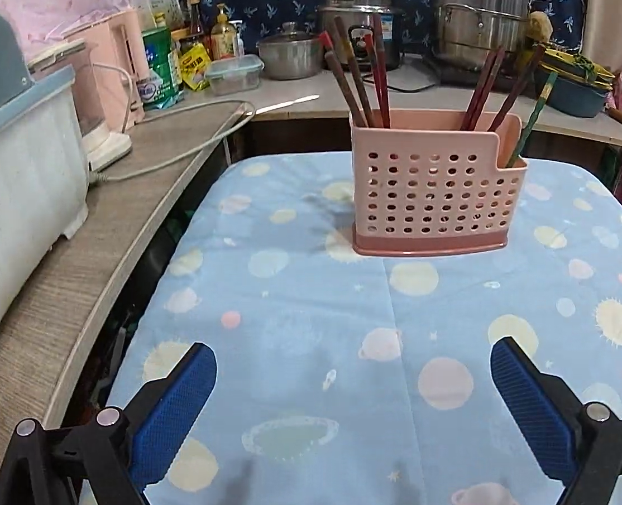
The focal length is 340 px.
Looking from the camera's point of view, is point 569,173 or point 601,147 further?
point 601,147

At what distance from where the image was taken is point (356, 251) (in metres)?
0.380

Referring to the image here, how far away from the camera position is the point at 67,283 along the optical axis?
0.290m

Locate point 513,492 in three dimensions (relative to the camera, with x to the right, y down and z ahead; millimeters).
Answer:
(142, 181, 173)

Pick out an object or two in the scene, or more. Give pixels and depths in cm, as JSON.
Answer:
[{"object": "blue planet-print tablecloth", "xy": [350, 327], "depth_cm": 30.9}, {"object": "wooden counter", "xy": [87, 260], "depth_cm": 31.4}, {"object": "steel steamer pot", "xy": [484, 14], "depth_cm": 60.2}, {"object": "pink perforated utensil holder", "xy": [434, 193], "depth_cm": 31.6}, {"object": "rice cooker", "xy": [361, 20], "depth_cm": 74.8}, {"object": "green-handled stick", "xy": [533, 120], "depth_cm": 29.7}]

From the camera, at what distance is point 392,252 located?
1.209 feet

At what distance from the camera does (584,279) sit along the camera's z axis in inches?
11.90

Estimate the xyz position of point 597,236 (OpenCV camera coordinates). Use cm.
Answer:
(38.9, -1.8, 35.0)

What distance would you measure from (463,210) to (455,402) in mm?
193

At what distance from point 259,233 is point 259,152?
1.499 feet

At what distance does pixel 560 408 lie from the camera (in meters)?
0.062

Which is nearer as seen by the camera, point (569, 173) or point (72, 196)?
point (72, 196)

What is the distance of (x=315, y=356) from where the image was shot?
28.9 cm

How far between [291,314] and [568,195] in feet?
1.511

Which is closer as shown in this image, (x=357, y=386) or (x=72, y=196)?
(x=357, y=386)

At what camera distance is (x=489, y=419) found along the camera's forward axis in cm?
22.2

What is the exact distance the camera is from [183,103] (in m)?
0.768

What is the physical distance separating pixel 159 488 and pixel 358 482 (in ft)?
0.513
